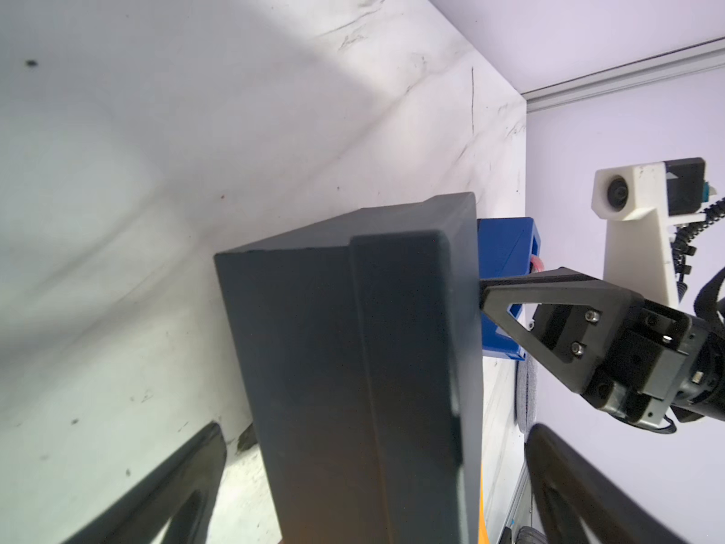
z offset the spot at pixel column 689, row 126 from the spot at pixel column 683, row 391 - 281 mm
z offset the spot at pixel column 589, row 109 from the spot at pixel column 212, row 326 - 399 mm
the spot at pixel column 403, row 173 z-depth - 250 mm
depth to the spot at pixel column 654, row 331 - 166 mm
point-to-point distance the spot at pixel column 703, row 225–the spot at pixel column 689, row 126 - 461 mm
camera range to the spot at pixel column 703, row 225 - 183 mm
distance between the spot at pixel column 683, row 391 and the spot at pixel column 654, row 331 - 53 mm
